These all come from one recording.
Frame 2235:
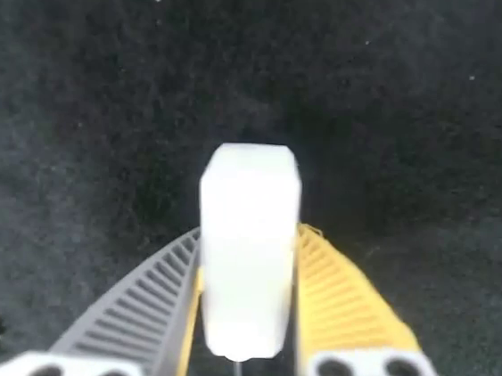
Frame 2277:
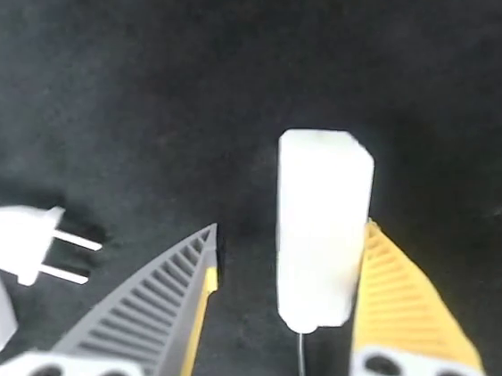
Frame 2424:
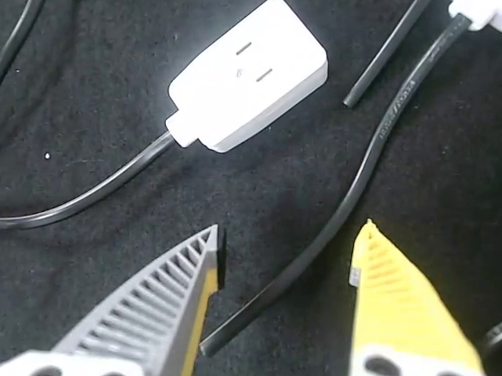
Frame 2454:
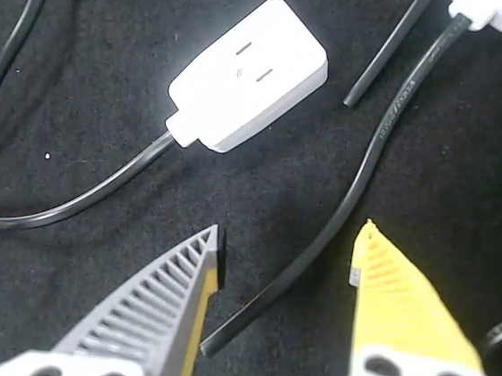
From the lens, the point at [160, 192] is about 15.4cm away.
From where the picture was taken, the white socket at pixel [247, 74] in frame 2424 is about 13.1cm away.
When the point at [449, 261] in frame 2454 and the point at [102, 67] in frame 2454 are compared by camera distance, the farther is the point at [102, 67] in frame 2454.
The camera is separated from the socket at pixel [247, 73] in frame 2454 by 13.1cm.
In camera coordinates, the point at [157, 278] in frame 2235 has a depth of 9.9cm.
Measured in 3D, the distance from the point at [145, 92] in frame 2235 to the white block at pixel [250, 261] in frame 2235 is 5.1cm.
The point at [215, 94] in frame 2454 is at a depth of 13.3cm.
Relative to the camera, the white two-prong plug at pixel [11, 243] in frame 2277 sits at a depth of 12.2cm.
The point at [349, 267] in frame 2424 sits 13.6cm from the camera.
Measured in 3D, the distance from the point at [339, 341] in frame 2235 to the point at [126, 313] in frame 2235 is 4.5cm.
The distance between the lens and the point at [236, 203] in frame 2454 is 14.7cm.
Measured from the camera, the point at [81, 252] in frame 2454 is 16.0cm away.
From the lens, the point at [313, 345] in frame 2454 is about 13.6cm away.
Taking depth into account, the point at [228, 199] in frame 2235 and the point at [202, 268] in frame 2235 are 2.3cm apart.
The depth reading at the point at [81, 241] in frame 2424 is 16.0cm.
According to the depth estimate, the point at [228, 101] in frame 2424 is 13.2cm from the camera.
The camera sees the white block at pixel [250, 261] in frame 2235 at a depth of 10.2cm.
